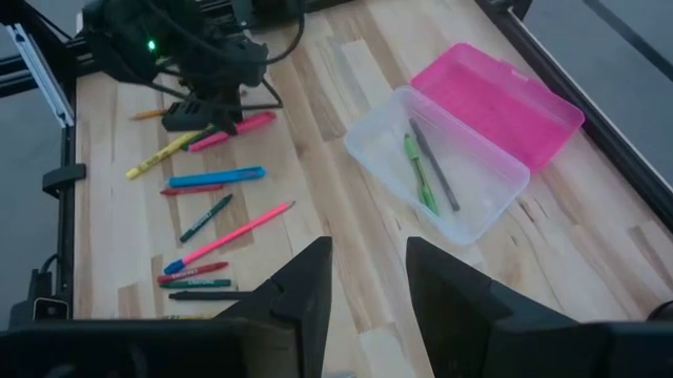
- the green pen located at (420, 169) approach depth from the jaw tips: 34.7cm
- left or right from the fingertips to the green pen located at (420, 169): Right
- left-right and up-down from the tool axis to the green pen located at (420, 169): 10.1cm to the right, 7.8cm down
